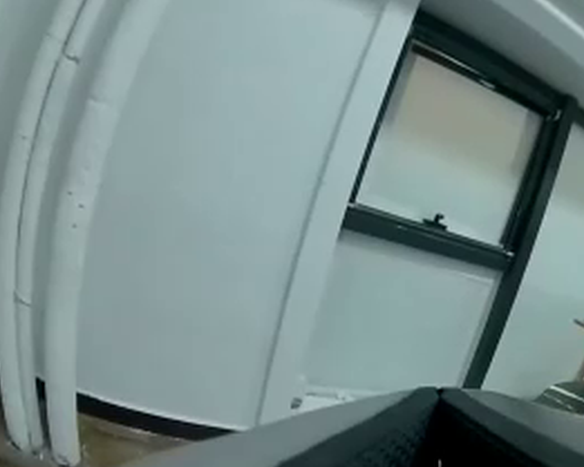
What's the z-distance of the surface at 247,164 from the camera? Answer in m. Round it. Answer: 1.00 m
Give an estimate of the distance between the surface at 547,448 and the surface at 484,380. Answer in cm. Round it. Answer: 178 cm
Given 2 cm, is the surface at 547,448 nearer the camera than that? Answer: nope
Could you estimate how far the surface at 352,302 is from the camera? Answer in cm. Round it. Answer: 141 cm
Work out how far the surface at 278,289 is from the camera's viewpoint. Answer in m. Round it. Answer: 1.07 m
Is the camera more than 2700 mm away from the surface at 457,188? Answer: nope
